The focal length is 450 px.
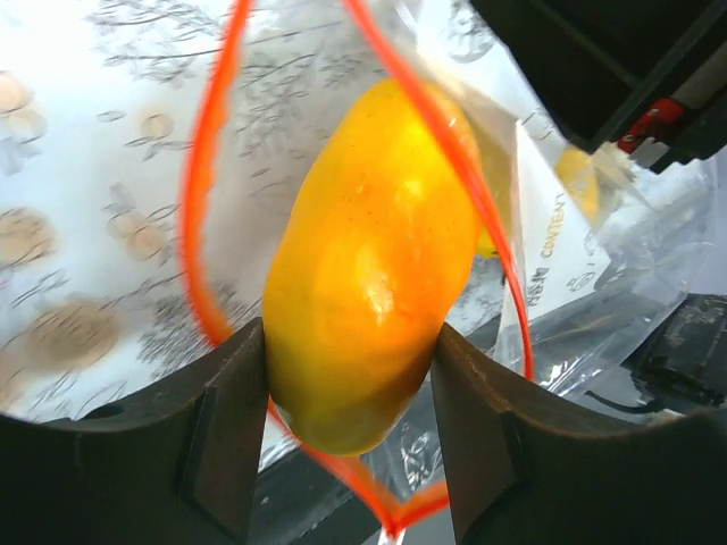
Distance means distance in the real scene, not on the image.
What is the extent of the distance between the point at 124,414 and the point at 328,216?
6.9cm

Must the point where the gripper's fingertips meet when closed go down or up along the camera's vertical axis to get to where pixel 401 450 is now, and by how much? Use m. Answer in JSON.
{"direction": "down", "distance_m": 0.081}

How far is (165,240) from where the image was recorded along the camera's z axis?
0.169m

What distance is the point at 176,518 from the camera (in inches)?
2.77

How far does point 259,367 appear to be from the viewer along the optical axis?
12.5 cm

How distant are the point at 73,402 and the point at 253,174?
112mm

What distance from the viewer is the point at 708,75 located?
4.38 inches

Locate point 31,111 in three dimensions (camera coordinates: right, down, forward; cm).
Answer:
(-9.8, -5.0, 13.3)

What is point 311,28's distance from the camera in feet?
0.581

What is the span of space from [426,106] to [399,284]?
5.1 centimetres

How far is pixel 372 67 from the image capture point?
0.200 metres

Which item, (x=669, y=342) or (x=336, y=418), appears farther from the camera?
(x=669, y=342)

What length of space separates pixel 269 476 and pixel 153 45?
8.30 inches

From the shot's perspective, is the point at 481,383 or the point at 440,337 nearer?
the point at 481,383

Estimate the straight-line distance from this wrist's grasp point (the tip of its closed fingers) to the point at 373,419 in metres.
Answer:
0.031

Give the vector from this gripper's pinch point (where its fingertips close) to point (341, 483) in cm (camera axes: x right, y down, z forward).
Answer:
(-0.7, 11.4, 13.4)

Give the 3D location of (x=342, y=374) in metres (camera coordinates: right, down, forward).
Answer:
(-0.003, 0.026, 0.121)

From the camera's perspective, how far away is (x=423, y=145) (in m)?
0.124

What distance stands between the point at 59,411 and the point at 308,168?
13.7 cm

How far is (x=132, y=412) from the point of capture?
7.3cm

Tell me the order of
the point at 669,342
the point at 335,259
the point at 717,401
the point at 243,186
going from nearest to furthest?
the point at 335,259 < the point at 243,186 < the point at 717,401 < the point at 669,342

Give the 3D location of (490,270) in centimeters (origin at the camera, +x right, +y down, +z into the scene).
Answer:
(9.3, -0.4, 30.6)

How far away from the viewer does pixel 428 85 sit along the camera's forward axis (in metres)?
0.128

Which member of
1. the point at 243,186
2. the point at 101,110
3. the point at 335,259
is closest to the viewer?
the point at 335,259

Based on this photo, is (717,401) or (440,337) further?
(717,401)

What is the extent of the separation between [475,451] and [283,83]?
0.152m

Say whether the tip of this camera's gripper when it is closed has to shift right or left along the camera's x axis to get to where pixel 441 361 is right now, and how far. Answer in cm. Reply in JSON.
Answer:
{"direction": "right", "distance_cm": 2.6}
